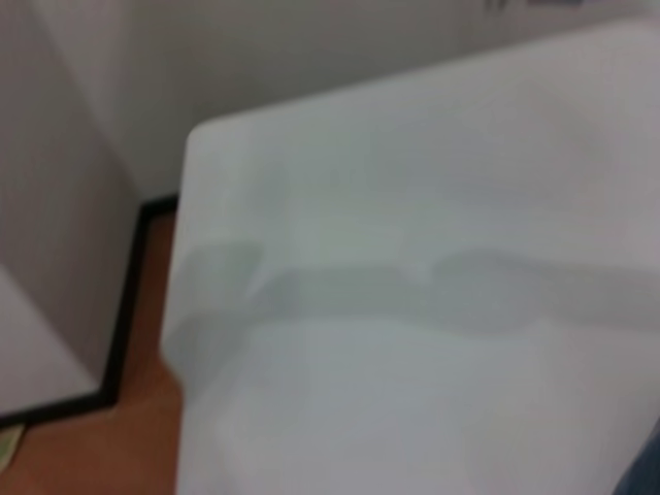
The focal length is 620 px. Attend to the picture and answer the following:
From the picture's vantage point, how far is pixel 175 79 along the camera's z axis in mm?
1275

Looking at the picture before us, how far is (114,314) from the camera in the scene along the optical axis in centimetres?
150.2

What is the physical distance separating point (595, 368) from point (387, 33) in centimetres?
69.5

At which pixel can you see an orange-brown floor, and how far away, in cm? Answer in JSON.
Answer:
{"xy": [104, 444], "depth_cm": 132.2}

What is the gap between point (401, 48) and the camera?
96.2 cm

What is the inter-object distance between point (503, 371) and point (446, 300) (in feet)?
0.25

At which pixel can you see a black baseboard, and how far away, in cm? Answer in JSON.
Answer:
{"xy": [125, 310], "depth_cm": 154.7}

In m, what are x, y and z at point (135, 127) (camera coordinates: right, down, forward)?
(-0.471, -0.286, 1.471)

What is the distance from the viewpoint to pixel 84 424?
1.37 m

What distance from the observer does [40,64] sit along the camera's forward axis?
4.199 ft

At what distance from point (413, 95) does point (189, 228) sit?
0.957 feet

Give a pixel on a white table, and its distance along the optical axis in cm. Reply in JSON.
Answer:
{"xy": [433, 341], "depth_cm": 44.1}

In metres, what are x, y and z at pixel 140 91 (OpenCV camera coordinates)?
(-0.432, -0.349, 1.388)

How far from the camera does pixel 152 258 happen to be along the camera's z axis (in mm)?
1739

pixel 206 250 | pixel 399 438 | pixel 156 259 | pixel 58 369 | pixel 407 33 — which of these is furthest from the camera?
pixel 156 259

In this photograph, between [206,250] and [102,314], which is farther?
[102,314]

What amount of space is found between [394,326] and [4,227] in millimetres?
944

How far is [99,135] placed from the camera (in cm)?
150.0

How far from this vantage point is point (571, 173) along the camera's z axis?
542 mm
